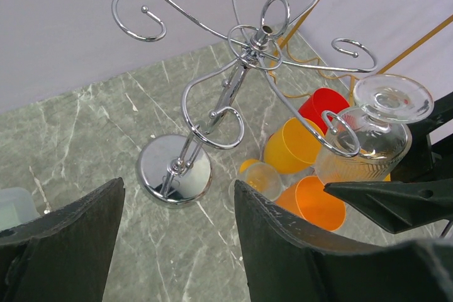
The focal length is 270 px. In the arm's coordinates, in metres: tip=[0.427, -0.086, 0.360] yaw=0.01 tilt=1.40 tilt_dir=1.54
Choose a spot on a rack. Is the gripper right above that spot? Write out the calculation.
Rack: at (173, 167)
Spot straight below the gripper: (132, 261)
Offset right in the image ≈ 0.055 m
Offset up in the image ≈ 0.160 m
Image right, in the arm's axes = (cos(yaw), sin(yaw)) = (cos(0.01), sin(0.01)) = (1.000, 0.010)
Image up, in the arm's axes = (-sin(yaw), cos(yaw)) = (-0.010, 1.000)
Move = offset right * image right + offset up * image up = 0.055 * (1.000, 0.010) + 0.160 * (-0.010, 1.000) = (0.053, 0.161) m
New position = tip + move = (0.427, -0.086) + (0.053, 0.161) = (0.480, 0.075) m
Length of the move = sqrt(0.053^2 + 0.161^2) = 0.169 m
Lined up (within 0.02 m)? 0.169 >= 0.02, so no
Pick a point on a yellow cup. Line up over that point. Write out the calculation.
Yellow cup: at (285, 153)
Spot straight below the gripper: (132, 261)
Offset right in the image ≈ 0.210 m
Offset up in the image ≈ 0.150 m
Image right, in the arm's axes = (cos(yaw), sin(yaw)) = (cos(0.01), sin(0.01)) = (1.000, 0.010)
Image up, in the arm's axes = (-sin(yaw), cos(yaw)) = (-0.010, 1.000)
Move = offset right * image right + offset up * image up = 0.210 * (1.000, 0.010) + 0.150 * (-0.010, 1.000) = (0.208, 0.152) m
New position = tip + move = (0.427, -0.086) + (0.208, 0.152) = (0.635, 0.066) m
Length of the move = sqrt(0.208^2 + 0.152^2) = 0.258 m
Lined up to begin with (within 0.02 m)? 0.258 >= 0.02, so no
